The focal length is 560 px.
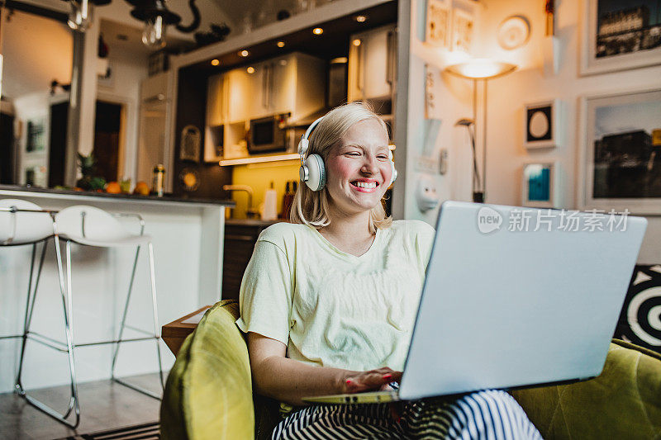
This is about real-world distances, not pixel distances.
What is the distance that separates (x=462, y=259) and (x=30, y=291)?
2717 millimetres

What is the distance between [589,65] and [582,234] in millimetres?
2999

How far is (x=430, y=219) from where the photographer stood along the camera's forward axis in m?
3.66

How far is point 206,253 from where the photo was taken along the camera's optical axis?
3498 millimetres

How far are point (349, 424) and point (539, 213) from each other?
19.5 inches

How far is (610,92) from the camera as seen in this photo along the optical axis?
3293 millimetres

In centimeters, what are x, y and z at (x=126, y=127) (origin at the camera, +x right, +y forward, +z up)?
(-236, 645, 107)

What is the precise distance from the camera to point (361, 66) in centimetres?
420

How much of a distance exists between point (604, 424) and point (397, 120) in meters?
2.76

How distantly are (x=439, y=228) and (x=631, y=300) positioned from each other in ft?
5.00

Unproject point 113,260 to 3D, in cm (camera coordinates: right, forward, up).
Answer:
(-123, 318, -23)

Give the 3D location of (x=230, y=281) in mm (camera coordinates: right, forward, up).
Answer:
(-868, 4836, -529)

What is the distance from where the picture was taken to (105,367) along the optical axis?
10.3ft

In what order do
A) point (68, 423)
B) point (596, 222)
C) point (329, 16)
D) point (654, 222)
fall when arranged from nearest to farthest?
point (596, 222)
point (68, 423)
point (654, 222)
point (329, 16)

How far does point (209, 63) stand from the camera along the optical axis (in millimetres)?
5547

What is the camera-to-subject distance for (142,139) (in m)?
6.28

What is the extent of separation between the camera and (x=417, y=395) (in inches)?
28.9

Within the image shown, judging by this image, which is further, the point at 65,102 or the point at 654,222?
the point at 65,102

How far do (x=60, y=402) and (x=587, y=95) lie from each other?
3367mm

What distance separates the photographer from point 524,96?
12.1 feet

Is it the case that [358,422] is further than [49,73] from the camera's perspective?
No

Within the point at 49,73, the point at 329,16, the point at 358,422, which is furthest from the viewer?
the point at 49,73
